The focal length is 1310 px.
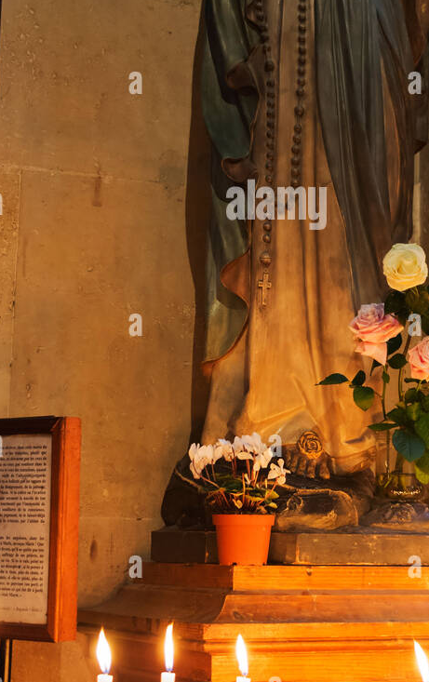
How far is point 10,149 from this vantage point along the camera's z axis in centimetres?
399

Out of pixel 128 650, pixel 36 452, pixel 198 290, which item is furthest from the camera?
pixel 198 290

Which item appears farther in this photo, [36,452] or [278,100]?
[278,100]

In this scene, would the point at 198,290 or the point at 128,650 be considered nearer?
the point at 128,650

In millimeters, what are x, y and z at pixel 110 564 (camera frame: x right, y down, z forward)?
(-305, 655, 3926)

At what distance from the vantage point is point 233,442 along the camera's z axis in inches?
134

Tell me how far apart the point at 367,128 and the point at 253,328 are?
64cm

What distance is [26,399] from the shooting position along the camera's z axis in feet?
12.9

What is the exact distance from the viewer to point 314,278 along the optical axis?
3519 mm

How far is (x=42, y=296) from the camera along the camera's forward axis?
3.98 metres

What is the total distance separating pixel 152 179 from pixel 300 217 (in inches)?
31.6

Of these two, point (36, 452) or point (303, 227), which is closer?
point (36, 452)

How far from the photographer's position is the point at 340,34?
3575 millimetres

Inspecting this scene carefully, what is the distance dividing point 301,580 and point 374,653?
24cm

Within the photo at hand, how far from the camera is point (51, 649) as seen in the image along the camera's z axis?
3840mm

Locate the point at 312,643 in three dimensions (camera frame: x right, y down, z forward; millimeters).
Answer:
(220, 676, 2976)

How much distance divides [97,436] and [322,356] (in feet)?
2.78

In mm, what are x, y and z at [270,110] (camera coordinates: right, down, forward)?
(152, -629, 3533)

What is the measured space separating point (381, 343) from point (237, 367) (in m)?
0.43

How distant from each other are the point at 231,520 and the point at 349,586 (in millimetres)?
331

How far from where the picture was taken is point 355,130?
3.55 m

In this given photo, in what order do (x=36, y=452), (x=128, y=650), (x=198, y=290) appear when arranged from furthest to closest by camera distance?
(x=198, y=290) → (x=128, y=650) → (x=36, y=452)

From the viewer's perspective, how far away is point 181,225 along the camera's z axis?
4205 millimetres
